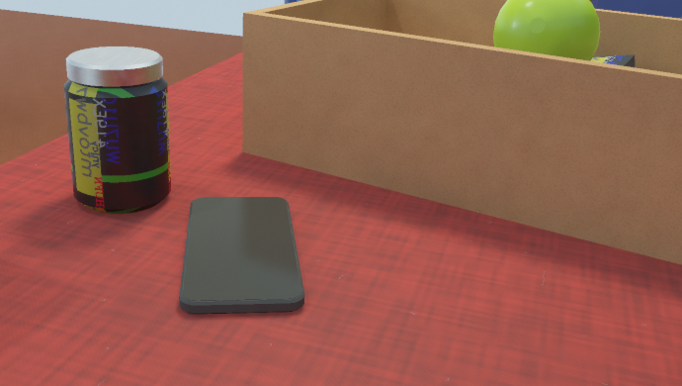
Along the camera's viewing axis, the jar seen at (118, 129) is 480 mm out.
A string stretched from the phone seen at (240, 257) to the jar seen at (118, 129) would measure 124 mm.
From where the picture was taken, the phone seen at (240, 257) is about 444 mm away.
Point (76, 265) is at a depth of 440 mm.
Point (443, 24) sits 772 mm from the camera.
